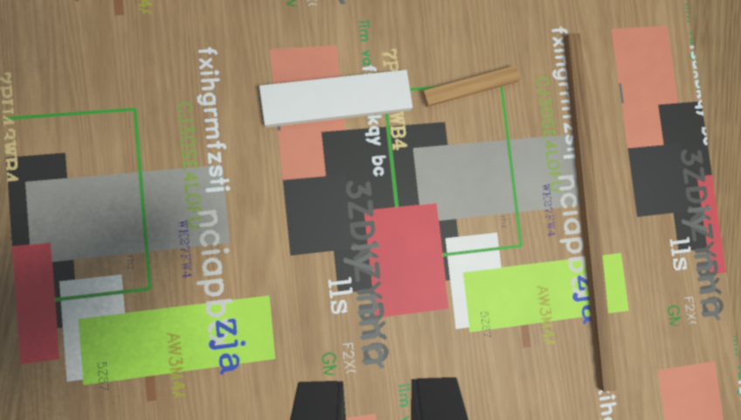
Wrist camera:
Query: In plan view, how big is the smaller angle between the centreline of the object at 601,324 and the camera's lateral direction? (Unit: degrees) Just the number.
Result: 86
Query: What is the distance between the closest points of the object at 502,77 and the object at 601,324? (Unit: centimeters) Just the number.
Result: 3.5
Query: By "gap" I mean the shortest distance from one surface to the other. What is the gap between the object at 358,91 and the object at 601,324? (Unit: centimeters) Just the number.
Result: 10.7
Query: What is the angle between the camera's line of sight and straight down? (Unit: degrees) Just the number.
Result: 8
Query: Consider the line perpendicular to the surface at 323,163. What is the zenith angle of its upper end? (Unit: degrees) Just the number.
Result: 0
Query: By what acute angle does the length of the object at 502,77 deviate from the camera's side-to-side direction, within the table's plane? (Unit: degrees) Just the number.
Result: 17
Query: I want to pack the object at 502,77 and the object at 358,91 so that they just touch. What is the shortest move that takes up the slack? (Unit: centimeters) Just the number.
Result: 0.9
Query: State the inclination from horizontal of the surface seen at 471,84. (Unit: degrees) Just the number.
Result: 0
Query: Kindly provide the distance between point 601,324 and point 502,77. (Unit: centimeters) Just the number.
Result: 16.8
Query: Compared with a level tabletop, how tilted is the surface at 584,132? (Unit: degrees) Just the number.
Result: 0
